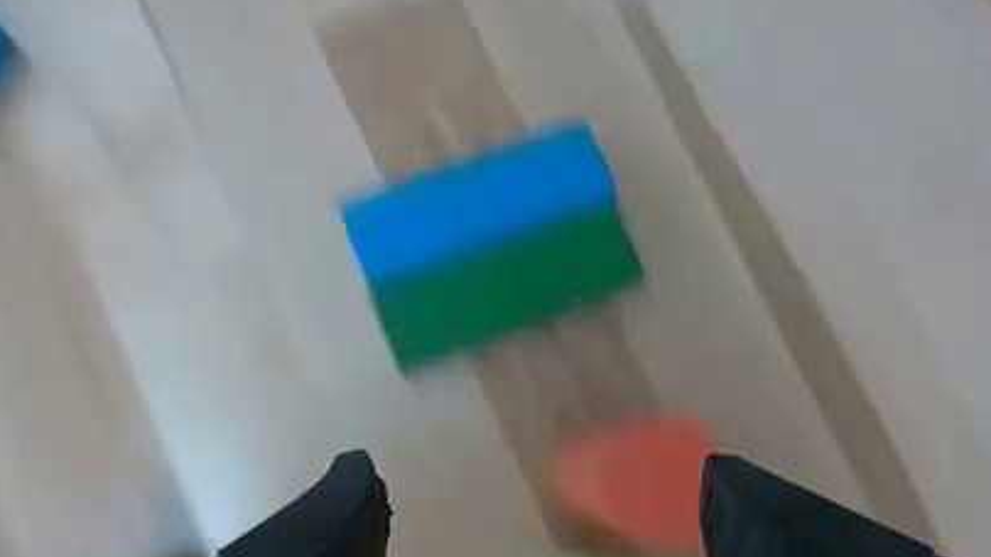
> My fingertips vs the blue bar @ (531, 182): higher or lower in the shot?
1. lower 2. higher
1
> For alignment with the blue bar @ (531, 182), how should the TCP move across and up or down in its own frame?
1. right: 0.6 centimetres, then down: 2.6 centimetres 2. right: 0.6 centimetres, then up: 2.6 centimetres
2
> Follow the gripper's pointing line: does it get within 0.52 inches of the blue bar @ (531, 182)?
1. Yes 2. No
2
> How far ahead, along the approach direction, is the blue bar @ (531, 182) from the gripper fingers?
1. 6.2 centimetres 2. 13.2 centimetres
2
